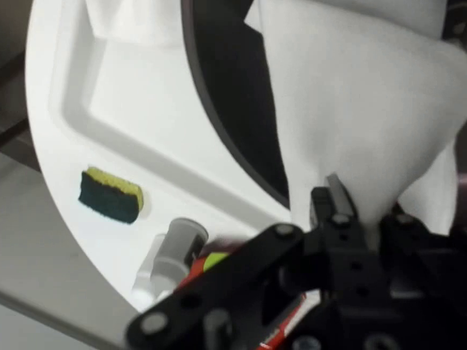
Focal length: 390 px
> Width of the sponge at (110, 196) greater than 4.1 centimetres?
yep
